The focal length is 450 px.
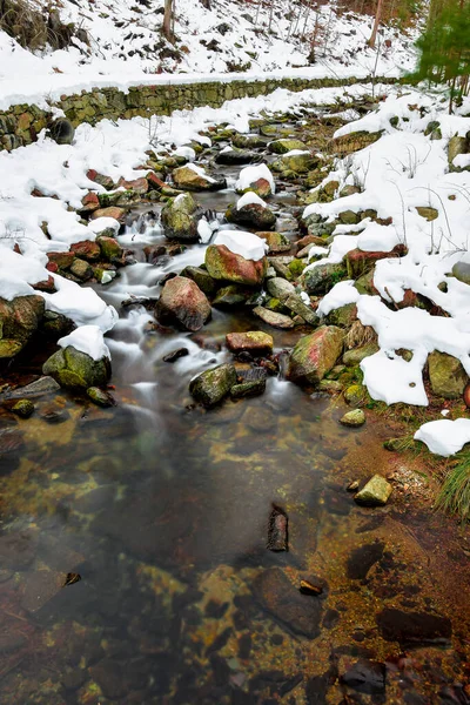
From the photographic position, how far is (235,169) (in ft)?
37.6

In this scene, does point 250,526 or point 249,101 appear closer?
point 250,526

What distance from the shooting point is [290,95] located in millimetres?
19406

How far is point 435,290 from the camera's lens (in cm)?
452

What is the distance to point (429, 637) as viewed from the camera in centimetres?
248

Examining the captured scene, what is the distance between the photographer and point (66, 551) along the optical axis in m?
3.02

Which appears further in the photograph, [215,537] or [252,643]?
[215,537]

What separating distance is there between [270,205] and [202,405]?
5.94 meters

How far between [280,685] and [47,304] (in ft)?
14.0

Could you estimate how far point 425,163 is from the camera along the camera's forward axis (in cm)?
645

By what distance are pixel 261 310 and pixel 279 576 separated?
3.43 m

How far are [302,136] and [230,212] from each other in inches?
309

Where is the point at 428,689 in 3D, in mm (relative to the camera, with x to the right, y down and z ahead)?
(982, 1709, 2262)

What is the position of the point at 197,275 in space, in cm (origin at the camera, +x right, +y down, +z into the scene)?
(-49, -103, 593)

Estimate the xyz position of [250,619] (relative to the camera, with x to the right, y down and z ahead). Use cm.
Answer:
(9, 158, 263)

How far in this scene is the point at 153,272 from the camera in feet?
21.9

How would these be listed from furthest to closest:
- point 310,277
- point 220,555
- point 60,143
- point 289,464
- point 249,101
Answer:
point 249,101
point 60,143
point 310,277
point 289,464
point 220,555

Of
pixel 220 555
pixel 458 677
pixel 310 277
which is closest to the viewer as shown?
pixel 458 677

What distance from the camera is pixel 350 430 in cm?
399

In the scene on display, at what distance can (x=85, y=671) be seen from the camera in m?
2.39

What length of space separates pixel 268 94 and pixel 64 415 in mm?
19374

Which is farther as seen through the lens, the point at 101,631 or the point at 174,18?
the point at 174,18

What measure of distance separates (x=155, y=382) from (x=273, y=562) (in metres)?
2.38
